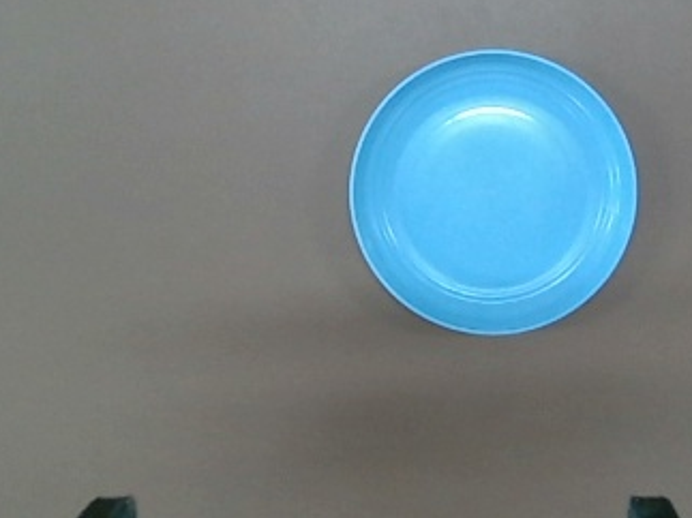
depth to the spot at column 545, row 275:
58.0 centimeters
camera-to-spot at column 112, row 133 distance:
61.3 centimeters
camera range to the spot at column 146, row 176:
61.6 centimeters
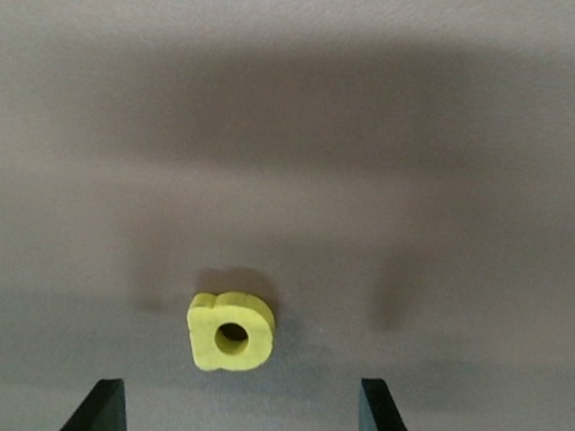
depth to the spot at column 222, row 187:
14.1 centimeters
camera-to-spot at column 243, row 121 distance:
13.4 centimeters
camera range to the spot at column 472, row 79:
12.7 centimeters
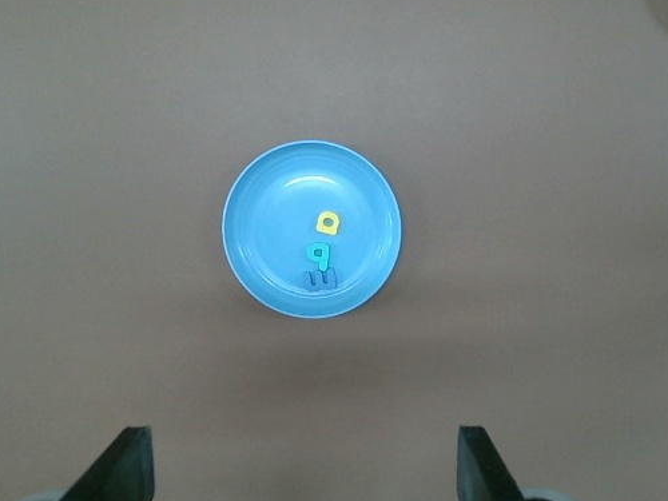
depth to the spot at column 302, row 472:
63.9 centimeters
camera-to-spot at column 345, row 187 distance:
57.7 centimeters
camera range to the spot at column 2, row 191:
59.5 centimeters
